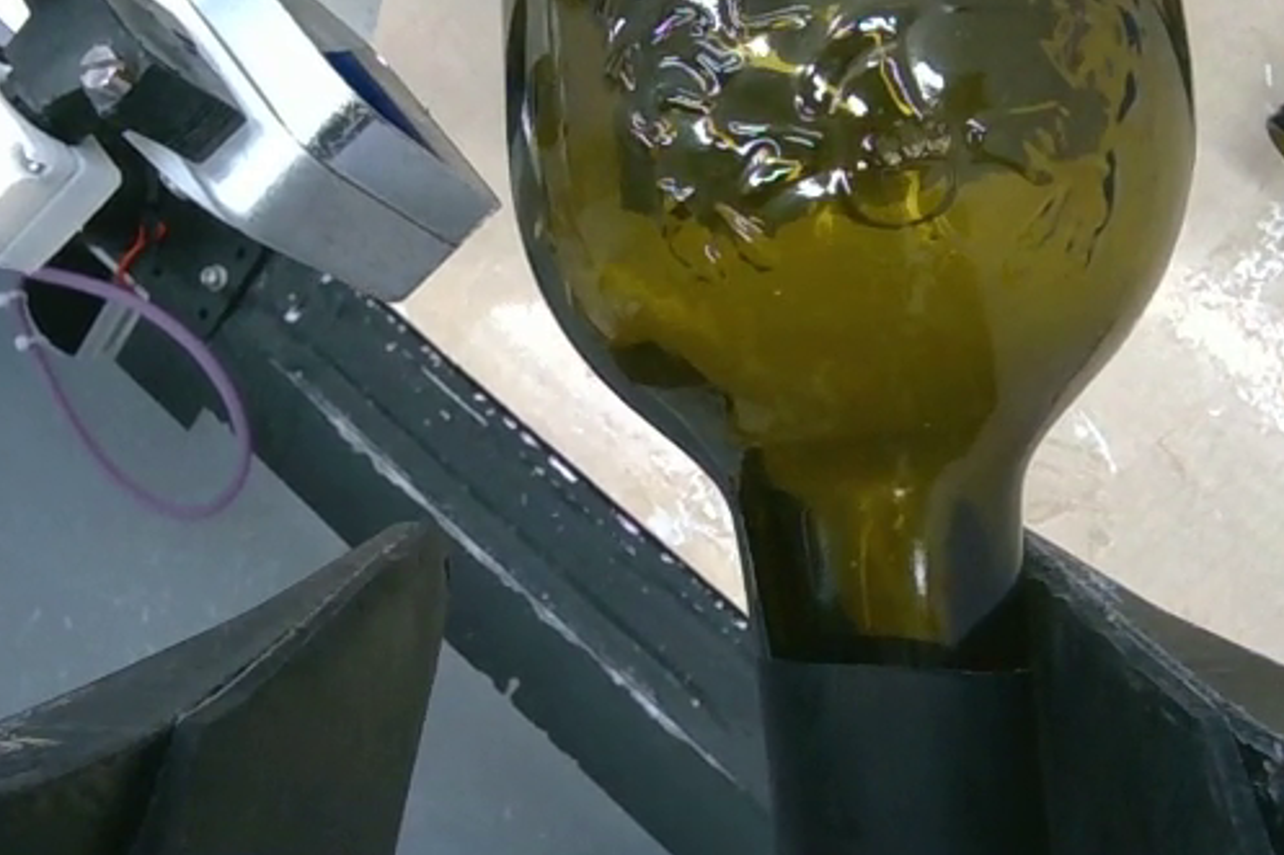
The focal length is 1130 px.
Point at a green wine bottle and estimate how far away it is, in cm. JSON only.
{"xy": [856, 102], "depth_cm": 10.2}
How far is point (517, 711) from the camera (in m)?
0.561
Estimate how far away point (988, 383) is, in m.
0.112
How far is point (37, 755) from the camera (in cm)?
7.2
